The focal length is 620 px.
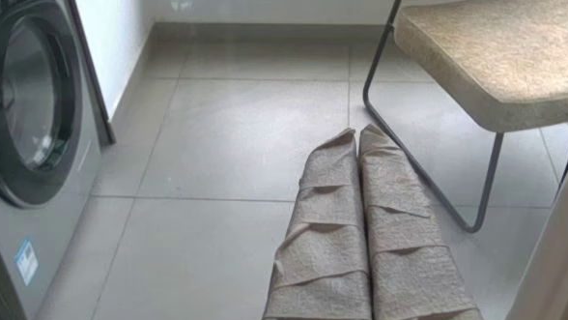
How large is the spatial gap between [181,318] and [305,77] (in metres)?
0.962

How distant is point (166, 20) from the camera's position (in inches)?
87.45

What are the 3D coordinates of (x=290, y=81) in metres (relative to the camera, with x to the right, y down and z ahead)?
(0.026, -0.251, 2.049)

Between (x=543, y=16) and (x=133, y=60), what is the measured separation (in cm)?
125.7

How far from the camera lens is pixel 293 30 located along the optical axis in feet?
7.205

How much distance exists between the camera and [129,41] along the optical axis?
2030mm

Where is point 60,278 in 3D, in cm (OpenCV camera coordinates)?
(-54.1, 29.3, 152.0)

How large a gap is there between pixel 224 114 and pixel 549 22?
3.148 feet

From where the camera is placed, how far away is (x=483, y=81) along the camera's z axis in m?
1.355

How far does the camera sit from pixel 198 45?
2211 mm

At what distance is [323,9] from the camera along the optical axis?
211.3 centimetres

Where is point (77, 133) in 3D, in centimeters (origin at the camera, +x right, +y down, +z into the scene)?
(-50.2, -6.0, 154.4)

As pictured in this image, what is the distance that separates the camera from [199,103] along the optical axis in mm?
1981

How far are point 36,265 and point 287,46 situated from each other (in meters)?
1.164

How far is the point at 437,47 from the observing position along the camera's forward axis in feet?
4.860

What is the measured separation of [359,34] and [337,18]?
0.101m

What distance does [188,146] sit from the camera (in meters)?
1.840
